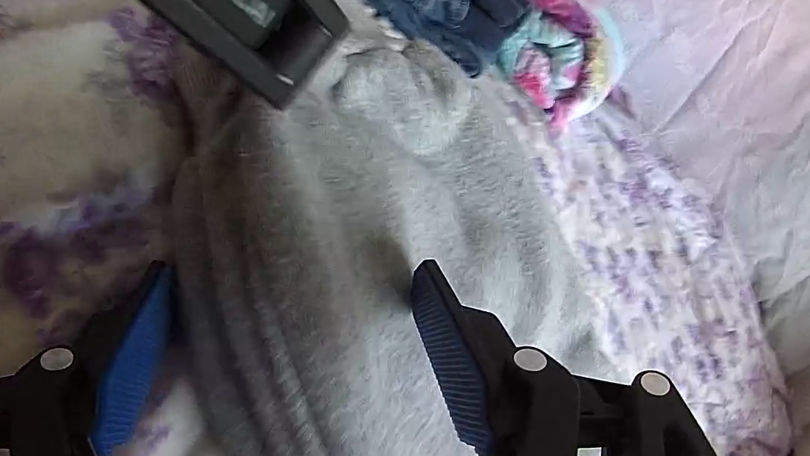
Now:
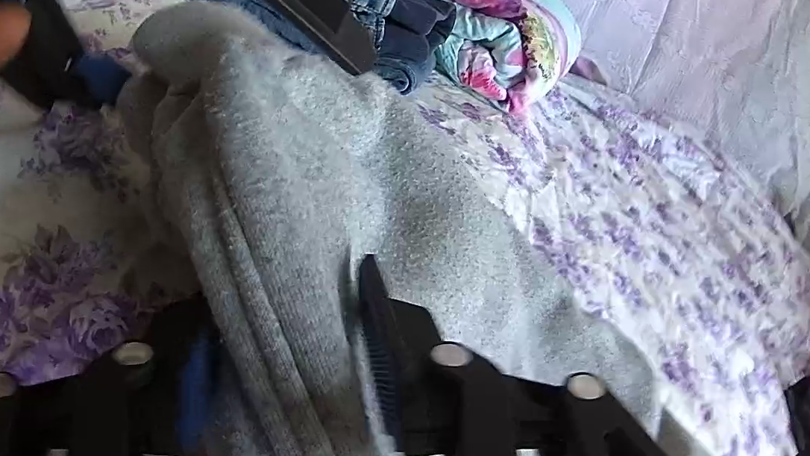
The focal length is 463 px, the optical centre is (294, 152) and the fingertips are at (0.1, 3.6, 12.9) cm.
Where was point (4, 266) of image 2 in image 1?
[55, 207]
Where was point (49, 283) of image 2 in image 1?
[105, 236]
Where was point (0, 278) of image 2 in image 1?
[48, 221]
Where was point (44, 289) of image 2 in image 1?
[98, 242]
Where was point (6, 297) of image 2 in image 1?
[53, 247]
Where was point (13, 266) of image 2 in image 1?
[66, 208]
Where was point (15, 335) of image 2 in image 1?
[59, 297]
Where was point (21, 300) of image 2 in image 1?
[70, 252]
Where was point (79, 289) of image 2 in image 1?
[138, 248]
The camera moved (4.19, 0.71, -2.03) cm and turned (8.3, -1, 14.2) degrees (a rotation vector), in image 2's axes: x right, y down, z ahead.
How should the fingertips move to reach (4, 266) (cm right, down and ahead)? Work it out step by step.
Match in image 1: (55, 207)
Lens distortion: too large to triangulate
Depth: about 12.7 cm
Right of the camera: about -9.5 cm
Down from the camera: about 3.7 cm
Offset = (right, down, depth) - fingertips = (-9.5, 3.7, 12.7) - (0.1, 3.6, 12.9) = (-9.6, 0.1, -0.2) cm
Between the fingers? no
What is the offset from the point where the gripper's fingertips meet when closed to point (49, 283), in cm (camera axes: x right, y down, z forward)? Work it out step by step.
Match in image 1: (105, 236)
Lens distortion: too large to triangulate
Depth: about 13.1 cm
Right of the camera: about -8.0 cm
Down from the camera: about 4.3 cm
Offset = (right, down, depth) - fingertips = (-8.0, 4.3, 13.1) - (0.1, 3.6, 12.9) = (-8.1, 0.7, 0.2) cm
Between the fingers? no
